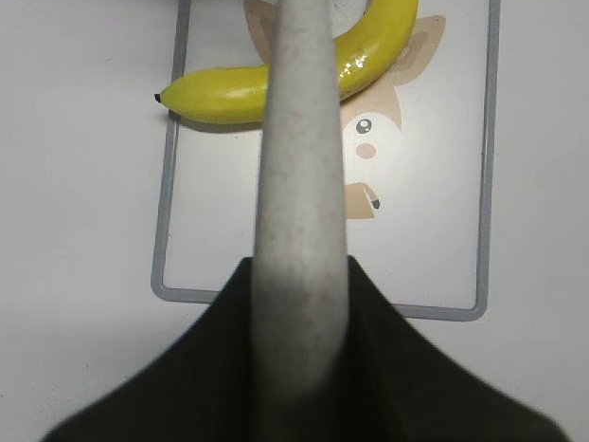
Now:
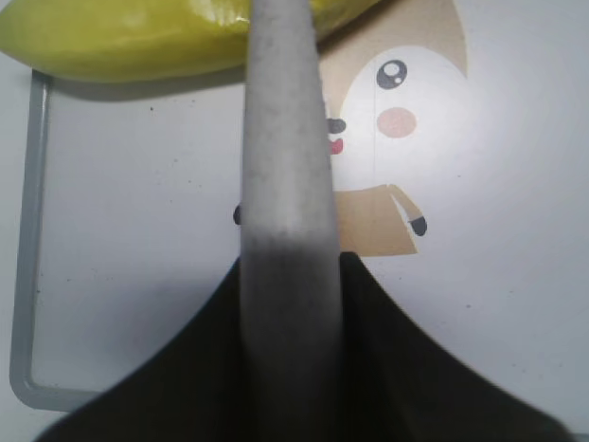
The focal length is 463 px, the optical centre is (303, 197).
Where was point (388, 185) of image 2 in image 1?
[361, 183]
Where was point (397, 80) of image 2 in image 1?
[366, 129]
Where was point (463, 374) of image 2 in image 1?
on the gripper
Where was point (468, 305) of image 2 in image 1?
[399, 244]
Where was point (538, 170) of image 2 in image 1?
[433, 177]
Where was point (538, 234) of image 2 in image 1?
[433, 208]
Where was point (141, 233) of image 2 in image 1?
[227, 204]
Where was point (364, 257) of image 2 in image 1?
[348, 219]
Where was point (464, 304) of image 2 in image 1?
[397, 243]
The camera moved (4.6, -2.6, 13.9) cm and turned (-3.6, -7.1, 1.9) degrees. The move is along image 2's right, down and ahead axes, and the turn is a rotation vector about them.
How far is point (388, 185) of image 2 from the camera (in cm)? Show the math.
In image 1: (361, 183)
Lens distortion: small
With the camera's turn undone = (361, 183) rotated by (3.6, 7.1, -1.9) degrees = (420, 150)
Shift in y = 150 − 185 = -35 px
Pixels from centre = 150 − 197 = -47 px
Depth = (focal length × move down − pixels from centre × move ahead) / shift = (463 × (-2.6) − (-47) × 13.9) / (-35) = (-1203.8 − (-653.3)) / (-35) = -550.5 / (-35) = 15.7 cm
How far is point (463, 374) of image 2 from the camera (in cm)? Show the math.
In image 1: it moves with the camera, so can't triangulate
Depth ≈ 7.0 cm
